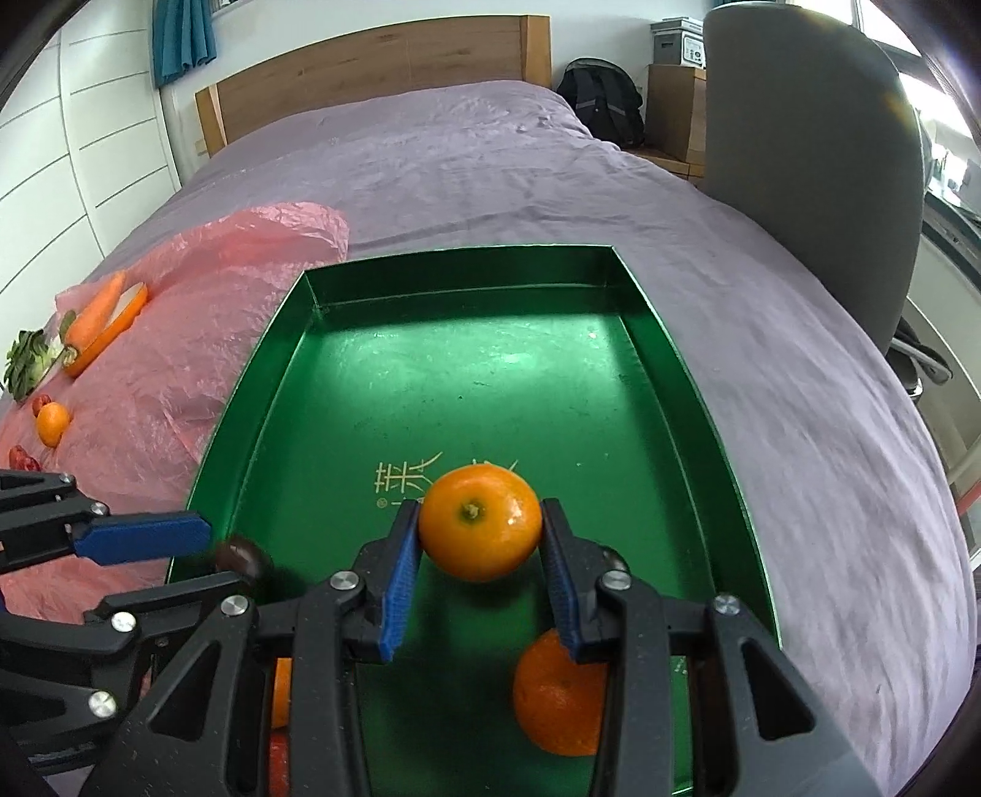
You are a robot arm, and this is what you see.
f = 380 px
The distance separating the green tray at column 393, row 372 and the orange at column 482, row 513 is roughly 12.6cm.
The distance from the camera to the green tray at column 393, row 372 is 20.3cm.
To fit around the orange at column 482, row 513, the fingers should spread 3.4cm.
